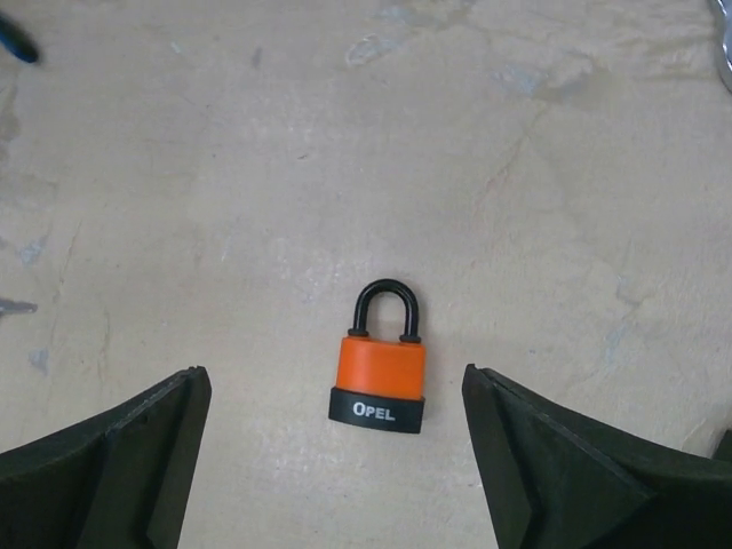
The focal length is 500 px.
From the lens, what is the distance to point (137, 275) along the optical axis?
29.2 centimetres

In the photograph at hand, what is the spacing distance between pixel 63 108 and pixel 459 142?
24.6 centimetres

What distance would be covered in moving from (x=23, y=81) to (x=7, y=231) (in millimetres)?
98

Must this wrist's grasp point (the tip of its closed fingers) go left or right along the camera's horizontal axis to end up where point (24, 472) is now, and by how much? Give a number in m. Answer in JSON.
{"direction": "left", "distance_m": 0.037}

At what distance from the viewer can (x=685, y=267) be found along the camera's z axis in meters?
0.230

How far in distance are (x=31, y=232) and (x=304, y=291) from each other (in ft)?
0.626

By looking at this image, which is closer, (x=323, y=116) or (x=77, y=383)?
(x=323, y=116)

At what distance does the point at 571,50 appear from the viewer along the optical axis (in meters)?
0.240

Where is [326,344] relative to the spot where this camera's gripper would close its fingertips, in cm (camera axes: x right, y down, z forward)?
(-1.3, 1.0, 11.9)

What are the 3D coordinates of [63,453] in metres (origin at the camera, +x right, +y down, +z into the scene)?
(-0.048, 0.028, 0.076)

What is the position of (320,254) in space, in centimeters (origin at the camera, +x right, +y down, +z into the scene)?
(-2.5, -1.1, 26.7)

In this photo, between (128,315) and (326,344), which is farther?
(128,315)

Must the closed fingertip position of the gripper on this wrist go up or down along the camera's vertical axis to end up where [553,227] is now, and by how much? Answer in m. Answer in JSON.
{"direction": "up", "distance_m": 0.051}

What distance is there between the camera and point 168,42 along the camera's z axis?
287 millimetres

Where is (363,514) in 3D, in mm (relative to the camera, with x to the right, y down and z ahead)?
(-2, 128, 263)

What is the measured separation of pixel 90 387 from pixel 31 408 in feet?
0.166

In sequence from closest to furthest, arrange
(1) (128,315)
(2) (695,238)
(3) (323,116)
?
(2) (695,238)
(3) (323,116)
(1) (128,315)

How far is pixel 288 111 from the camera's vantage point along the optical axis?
0.889 feet

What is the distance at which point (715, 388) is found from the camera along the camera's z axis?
0.746ft

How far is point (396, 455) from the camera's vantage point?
0.259 m

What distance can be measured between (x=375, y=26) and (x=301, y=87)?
0.050 m

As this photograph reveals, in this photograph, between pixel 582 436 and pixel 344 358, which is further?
pixel 344 358

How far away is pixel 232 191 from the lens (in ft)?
0.913

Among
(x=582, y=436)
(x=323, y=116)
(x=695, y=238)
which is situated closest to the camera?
(x=582, y=436)

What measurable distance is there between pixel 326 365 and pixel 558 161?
155 millimetres

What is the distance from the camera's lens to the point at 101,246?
0.977ft

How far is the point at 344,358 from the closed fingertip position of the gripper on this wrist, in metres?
0.099
